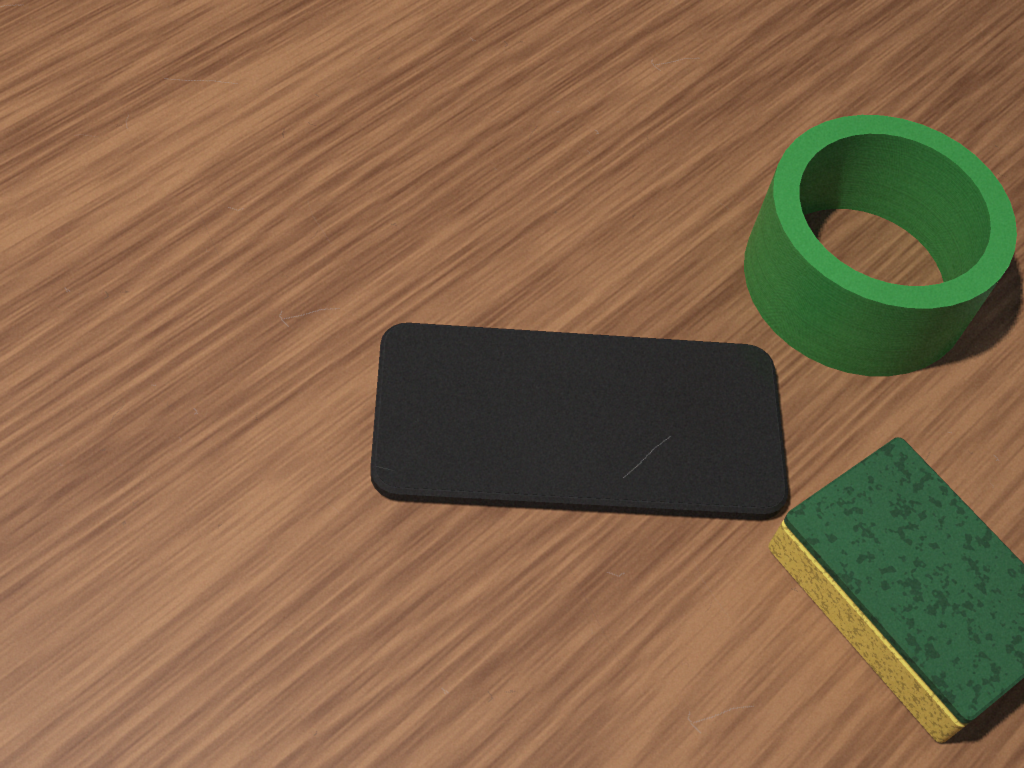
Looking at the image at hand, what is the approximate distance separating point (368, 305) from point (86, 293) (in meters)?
0.11

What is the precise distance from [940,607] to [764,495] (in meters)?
0.07

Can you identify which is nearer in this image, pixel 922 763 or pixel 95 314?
pixel 922 763

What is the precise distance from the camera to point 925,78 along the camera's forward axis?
0.62 metres

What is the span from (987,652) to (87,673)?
0.30 m

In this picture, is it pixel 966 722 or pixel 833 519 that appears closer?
pixel 966 722

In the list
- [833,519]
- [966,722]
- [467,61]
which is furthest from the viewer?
[467,61]

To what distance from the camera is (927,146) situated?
0.54 meters

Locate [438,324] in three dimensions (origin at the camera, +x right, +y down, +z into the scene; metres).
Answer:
(-0.029, -0.023, 0.518)

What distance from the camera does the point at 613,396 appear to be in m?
0.51

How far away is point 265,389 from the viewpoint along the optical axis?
1.651ft

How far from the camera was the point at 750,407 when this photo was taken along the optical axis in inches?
20.04

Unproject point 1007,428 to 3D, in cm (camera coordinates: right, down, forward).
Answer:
(19.7, 1.8, 52.5)

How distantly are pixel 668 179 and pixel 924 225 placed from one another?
0.11 m

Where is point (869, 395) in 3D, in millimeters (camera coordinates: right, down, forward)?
(143, 5, 527)

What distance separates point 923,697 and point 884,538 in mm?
55

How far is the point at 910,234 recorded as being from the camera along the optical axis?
22.56 inches

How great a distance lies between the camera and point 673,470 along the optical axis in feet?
1.61

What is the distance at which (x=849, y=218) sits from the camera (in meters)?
0.57

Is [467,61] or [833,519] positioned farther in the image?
[467,61]

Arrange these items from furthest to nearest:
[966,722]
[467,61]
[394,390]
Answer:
[467,61]
[394,390]
[966,722]

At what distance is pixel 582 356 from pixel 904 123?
0.545ft

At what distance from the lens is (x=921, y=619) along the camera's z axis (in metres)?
0.45
